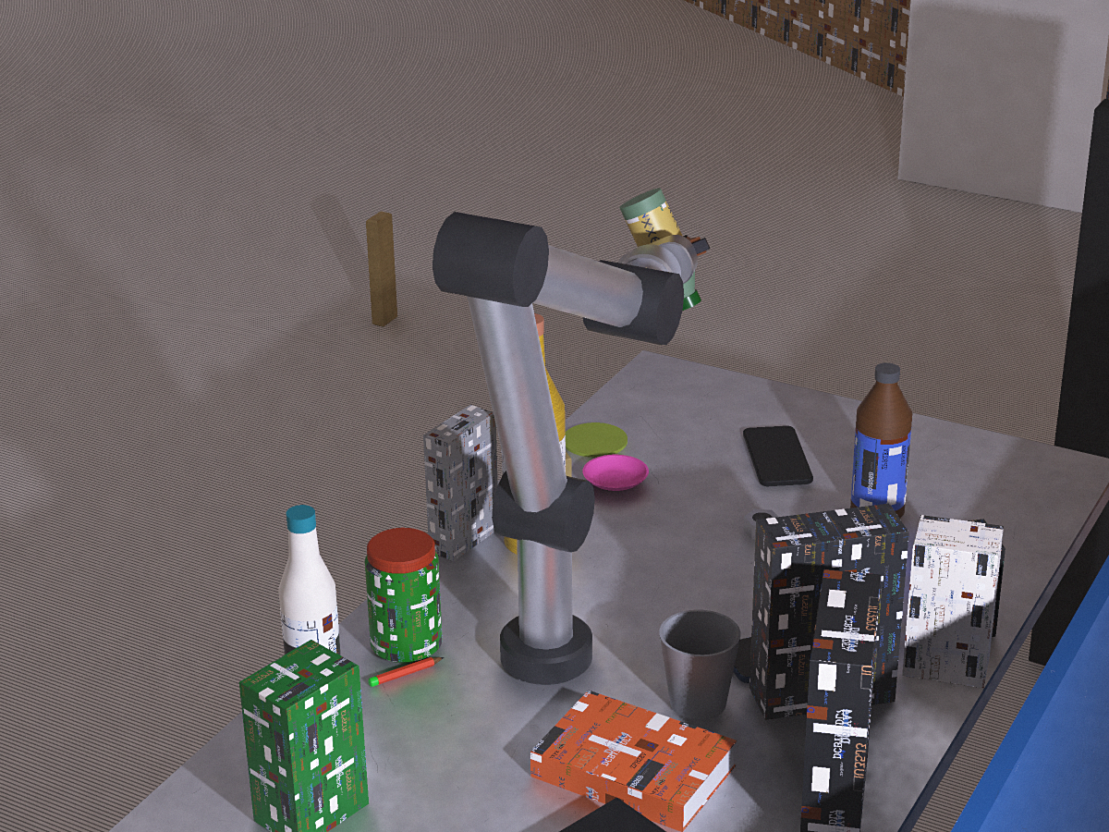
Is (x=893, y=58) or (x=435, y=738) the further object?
(x=893, y=58)

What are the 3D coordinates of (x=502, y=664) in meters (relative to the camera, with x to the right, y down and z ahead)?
(-0.058, 0.275, 2.270)

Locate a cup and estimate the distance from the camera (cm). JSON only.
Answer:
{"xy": [699, 661], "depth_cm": 213.5}

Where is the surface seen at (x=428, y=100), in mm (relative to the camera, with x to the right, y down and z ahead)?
(-382, -955, 6205)

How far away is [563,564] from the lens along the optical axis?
2.199 m

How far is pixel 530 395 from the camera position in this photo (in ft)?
6.686

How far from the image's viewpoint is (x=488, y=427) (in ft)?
8.021

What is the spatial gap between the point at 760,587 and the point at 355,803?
47.3cm

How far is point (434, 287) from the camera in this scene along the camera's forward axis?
16.539ft

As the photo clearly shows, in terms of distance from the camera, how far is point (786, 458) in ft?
8.711

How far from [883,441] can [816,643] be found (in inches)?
23.96

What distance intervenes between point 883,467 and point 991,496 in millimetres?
180

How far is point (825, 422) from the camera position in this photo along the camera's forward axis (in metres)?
2.753

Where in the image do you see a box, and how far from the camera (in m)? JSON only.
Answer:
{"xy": [796, 596], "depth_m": 2.114}

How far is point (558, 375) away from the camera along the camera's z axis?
15.161 ft

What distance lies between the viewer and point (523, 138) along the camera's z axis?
5.917m

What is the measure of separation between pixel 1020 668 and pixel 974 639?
4.865 feet

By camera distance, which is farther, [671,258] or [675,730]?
[671,258]
